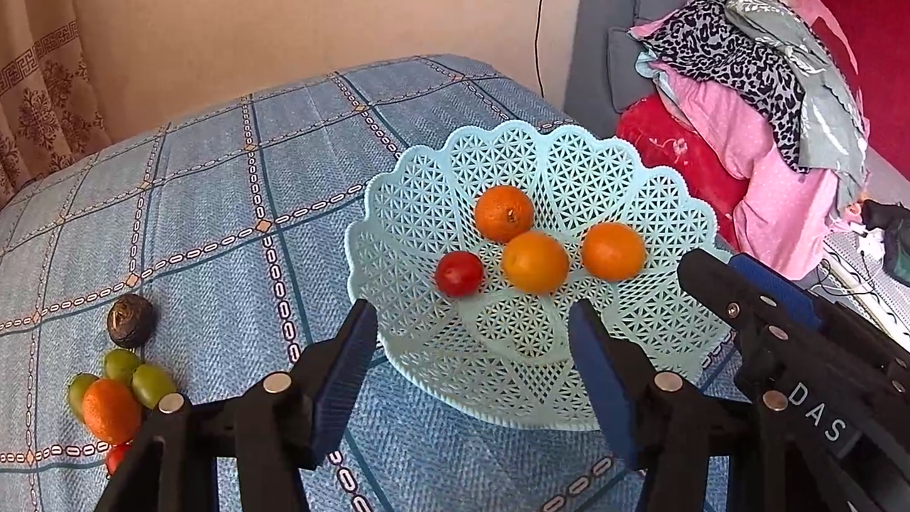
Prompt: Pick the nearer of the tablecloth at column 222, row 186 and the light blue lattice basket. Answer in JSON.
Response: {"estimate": "light blue lattice basket"}

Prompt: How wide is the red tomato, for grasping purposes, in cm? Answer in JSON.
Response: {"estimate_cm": 2.9}

